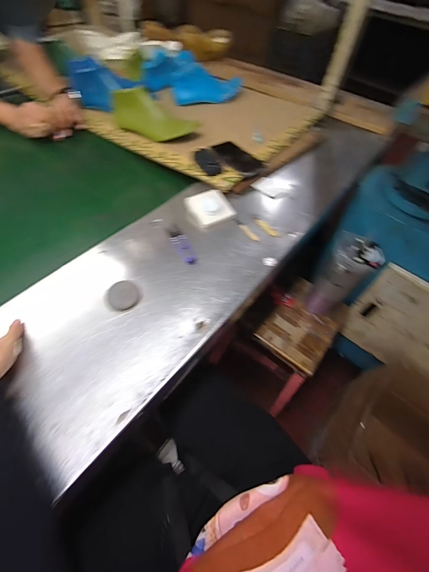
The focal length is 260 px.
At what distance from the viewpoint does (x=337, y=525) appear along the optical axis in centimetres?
21.3

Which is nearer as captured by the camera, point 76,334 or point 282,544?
point 282,544

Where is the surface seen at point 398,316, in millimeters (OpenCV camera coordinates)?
(544, 89, 778)

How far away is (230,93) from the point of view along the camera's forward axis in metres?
0.898

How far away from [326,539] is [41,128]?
0.991m

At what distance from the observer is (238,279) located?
494 millimetres

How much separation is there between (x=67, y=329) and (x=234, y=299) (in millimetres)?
283

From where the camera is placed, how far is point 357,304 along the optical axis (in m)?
0.856

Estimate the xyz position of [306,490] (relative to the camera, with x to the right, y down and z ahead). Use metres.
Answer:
(0.091, 0.202, 0.259)

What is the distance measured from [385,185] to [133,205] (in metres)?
0.650

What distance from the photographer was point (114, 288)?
1.483 feet

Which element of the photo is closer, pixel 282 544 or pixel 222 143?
pixel 282 544

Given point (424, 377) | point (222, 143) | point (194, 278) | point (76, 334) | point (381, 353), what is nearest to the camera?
point (76, 334)

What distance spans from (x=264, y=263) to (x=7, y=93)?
110.6 cm

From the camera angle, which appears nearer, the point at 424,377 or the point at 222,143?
the point at 222,143

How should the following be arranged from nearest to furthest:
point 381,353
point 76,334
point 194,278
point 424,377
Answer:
point 76,334 → point 194,278 → point 424,377 → point 381,353

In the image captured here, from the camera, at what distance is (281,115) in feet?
2.773

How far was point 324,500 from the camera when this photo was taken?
0.780 ft

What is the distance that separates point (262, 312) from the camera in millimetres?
761

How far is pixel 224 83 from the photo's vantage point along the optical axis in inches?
35.37

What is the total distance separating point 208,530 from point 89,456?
17.0 cm

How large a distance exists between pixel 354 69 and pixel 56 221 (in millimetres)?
1274

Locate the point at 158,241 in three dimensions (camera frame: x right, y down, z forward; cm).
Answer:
(-11.7, -9.2, 54.4)
